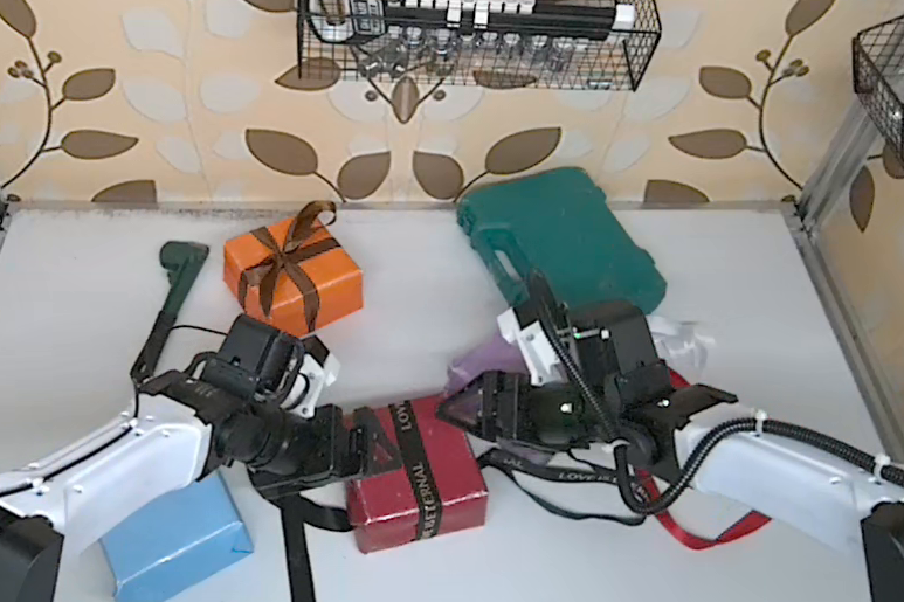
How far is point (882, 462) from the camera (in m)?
0.510
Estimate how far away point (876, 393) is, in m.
1.079
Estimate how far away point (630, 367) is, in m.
0.718
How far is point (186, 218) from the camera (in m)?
1.219
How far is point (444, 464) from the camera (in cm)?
88.8
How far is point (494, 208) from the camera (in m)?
1.166
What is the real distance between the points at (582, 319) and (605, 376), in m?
0.052
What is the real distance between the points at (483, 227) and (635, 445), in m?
0.514
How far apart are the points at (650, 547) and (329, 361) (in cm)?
39.8
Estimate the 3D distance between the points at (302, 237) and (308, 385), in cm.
30.3
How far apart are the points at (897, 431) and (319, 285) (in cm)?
72.3
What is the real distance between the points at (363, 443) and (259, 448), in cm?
9.5
